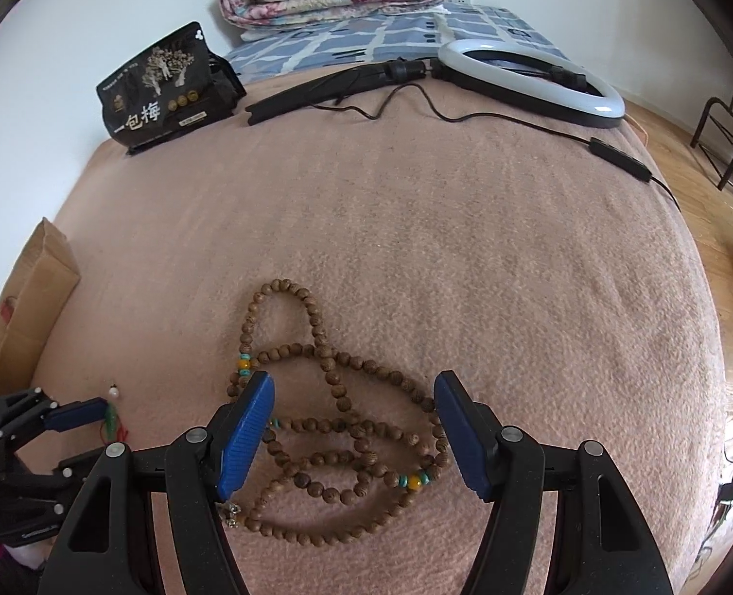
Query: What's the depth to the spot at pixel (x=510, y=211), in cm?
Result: Approximately 17 cm.
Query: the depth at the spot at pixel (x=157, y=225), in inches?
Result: Close to 9 in.
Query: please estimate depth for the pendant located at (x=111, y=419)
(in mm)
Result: That's 140 mm.
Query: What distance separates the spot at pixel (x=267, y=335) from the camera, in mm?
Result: 152 mm, roughly.
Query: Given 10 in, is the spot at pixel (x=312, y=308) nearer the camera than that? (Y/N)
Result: Y
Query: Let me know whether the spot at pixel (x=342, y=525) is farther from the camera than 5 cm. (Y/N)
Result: Y
